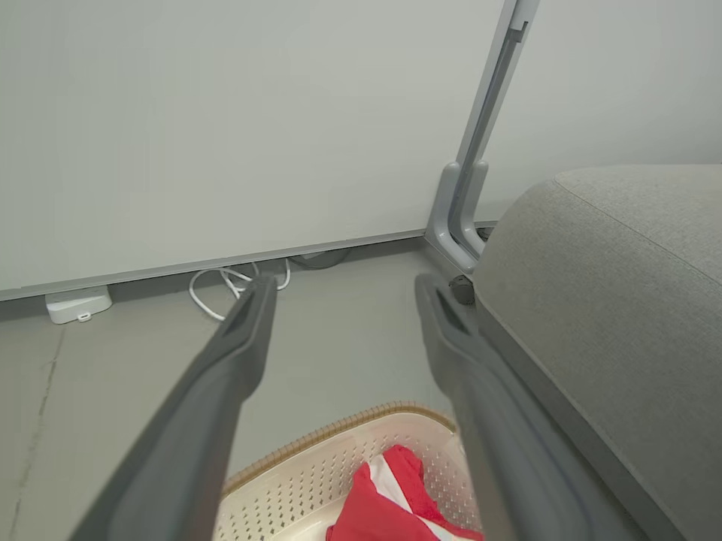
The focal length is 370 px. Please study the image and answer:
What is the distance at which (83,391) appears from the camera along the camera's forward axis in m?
0.523

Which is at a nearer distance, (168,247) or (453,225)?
(168,247)

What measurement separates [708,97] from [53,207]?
150.3 centimetres

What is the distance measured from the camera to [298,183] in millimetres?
646

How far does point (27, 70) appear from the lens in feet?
1.319

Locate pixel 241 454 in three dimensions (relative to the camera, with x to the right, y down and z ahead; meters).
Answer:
(-0.156, 0.243, 0.486)

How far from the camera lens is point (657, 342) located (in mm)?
373

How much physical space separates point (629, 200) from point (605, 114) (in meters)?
0.550

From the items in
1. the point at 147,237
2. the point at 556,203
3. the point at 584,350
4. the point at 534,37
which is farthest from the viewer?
the point at 534,37

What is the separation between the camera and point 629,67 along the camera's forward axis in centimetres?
77.8

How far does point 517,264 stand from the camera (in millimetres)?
539

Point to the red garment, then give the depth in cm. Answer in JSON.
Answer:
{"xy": [388, 511], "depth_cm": 36.4}

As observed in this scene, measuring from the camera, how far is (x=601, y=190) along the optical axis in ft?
1.547

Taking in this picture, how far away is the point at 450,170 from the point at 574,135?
0.348m

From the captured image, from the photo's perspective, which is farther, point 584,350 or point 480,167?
point 480,167

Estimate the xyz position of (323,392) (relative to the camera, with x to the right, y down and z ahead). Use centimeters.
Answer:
(-5.9, 19.2, 58.3)

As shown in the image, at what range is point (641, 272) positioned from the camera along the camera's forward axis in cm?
39.2

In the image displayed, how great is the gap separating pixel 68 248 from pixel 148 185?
16.2 centimetres
